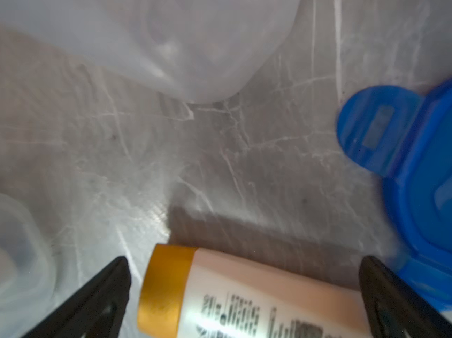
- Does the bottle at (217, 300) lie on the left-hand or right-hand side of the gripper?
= left
